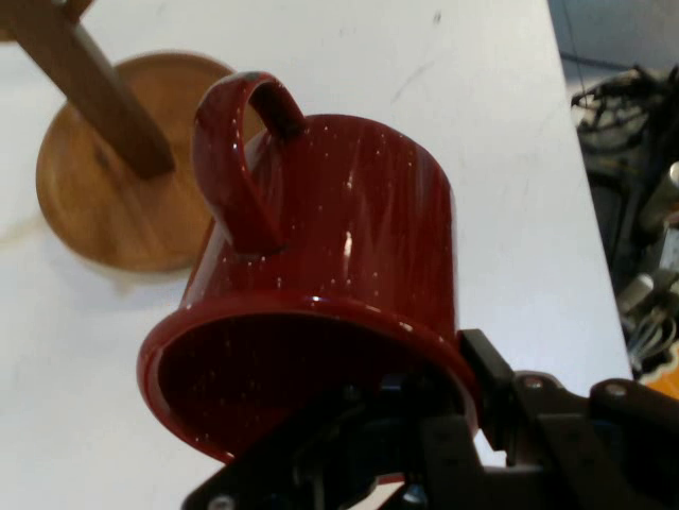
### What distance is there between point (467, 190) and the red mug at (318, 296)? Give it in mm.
256

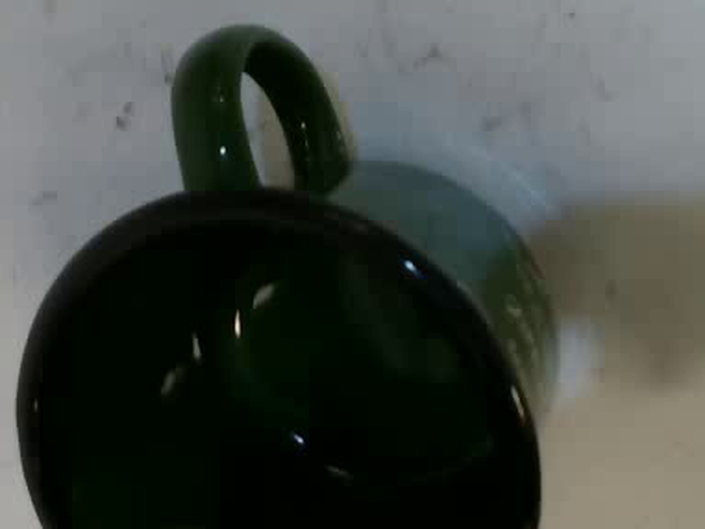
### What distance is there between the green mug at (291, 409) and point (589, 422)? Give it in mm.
65

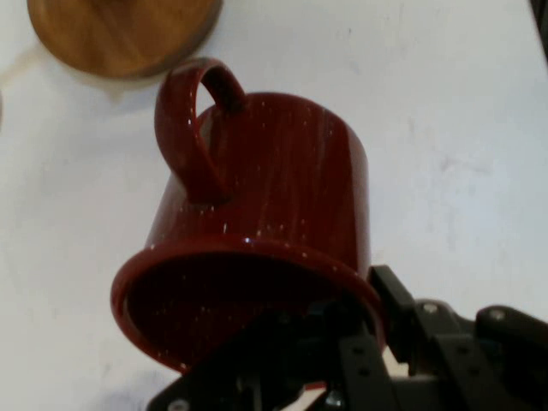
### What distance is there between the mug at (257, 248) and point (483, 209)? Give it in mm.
215

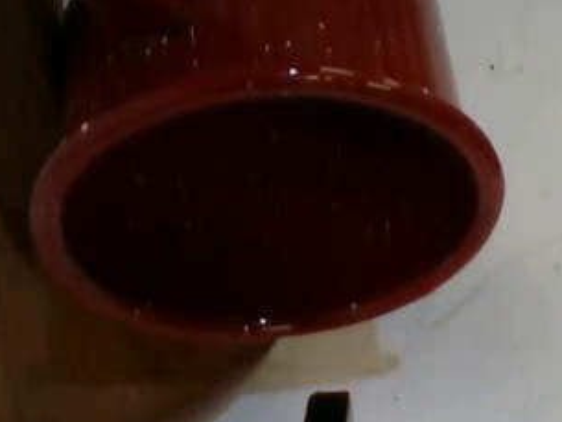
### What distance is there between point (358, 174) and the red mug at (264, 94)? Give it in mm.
89

